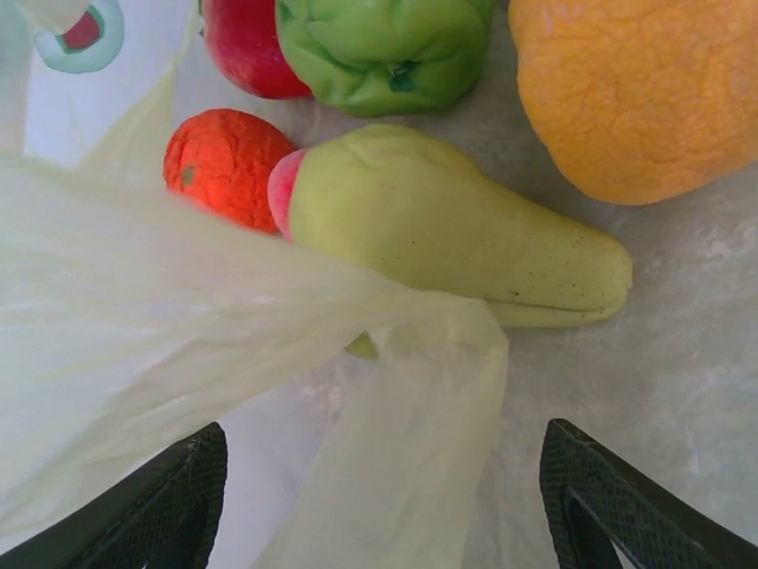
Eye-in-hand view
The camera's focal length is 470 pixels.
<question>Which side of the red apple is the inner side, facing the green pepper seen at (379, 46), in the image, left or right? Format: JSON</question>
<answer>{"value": "right"}</answer>
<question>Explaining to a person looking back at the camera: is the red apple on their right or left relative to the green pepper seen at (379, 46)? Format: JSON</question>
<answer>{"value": "right"}</answer>
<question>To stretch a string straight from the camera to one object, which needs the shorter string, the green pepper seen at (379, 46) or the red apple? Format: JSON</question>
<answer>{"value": "the green pepper"}</answer>
